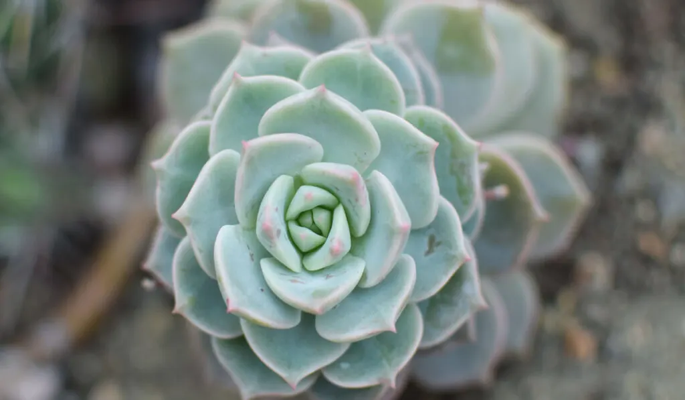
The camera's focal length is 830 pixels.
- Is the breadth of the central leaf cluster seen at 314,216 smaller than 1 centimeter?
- no
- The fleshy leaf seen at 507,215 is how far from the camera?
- 26.4 centimeters
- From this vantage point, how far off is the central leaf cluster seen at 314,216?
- 22.3 centimeters
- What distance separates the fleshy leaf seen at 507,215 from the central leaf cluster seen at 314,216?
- 7.2 centimeters
